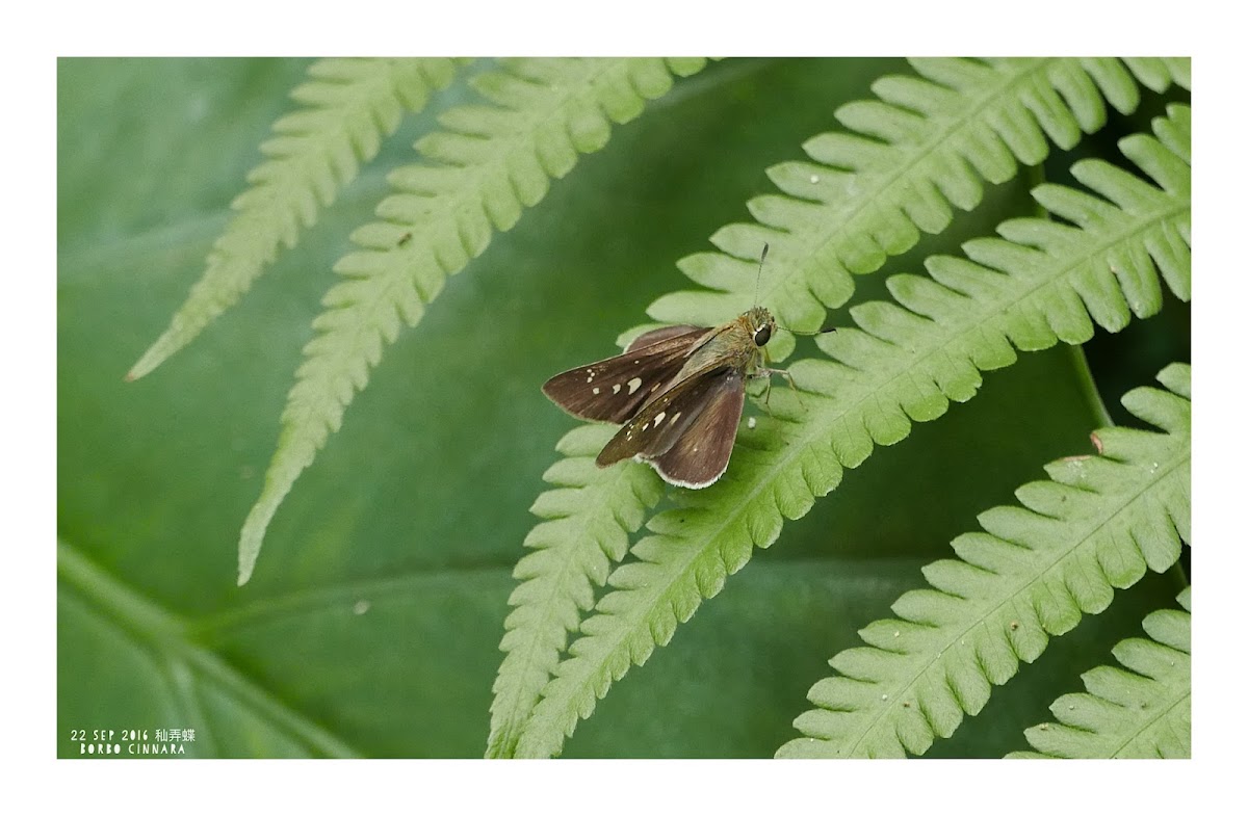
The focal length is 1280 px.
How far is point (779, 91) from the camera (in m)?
0.121
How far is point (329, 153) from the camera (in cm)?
11.0
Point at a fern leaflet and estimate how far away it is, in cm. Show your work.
Position in the image: (891, 396)
Endpoints: (517, 749), (1186, 151)
Size in the image = sqrt((1186 - 517)**2 + (749 - 151)**2) = 897 px
True size ~ 7.1 cm
Depth = focal length * true size / size in the image = 1280 * 7.1 / 897 = 10.1 cm
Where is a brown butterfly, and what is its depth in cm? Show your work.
Position in the image: (674, 394)
Endpoints: (572, 415), (767, 360)
Size in the image = sqrt((767 - 572)**2 + (415 - 360)**2) = 203 px
True size ~ 1.6 cm
Depth = focal length * true size / size in the image = 1280 * 1.6 / 203 = 10.1 cm
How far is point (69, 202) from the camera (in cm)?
12.7
